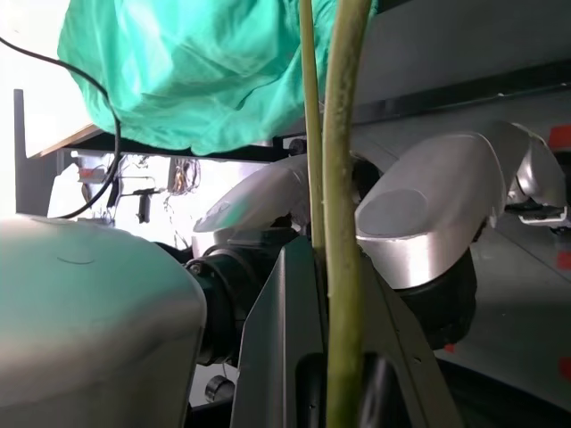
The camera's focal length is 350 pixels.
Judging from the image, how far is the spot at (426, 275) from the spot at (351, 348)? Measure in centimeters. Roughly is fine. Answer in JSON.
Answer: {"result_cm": 20}
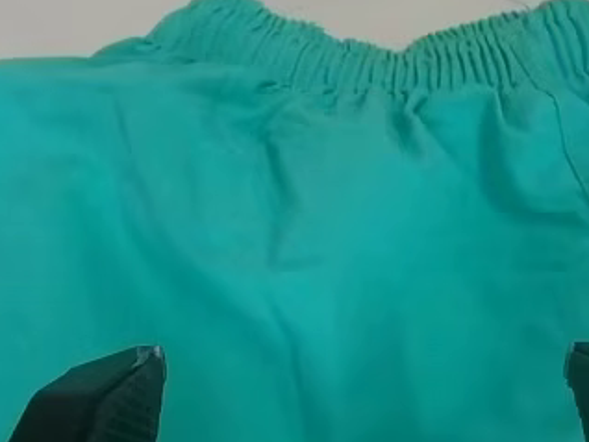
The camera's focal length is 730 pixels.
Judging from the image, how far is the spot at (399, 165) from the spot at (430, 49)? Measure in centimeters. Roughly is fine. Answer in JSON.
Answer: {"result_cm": 4}
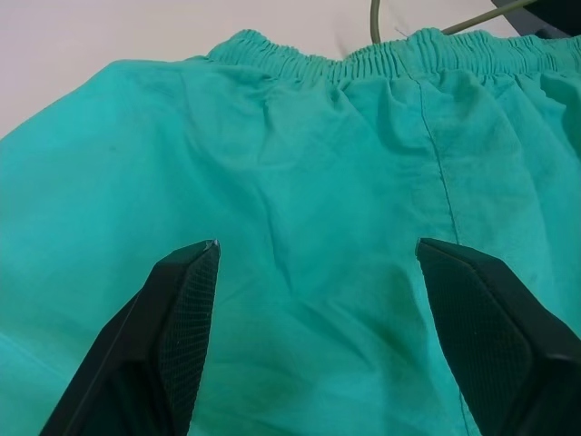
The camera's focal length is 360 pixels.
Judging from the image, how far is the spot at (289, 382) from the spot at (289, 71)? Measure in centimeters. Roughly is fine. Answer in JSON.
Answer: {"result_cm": 13}
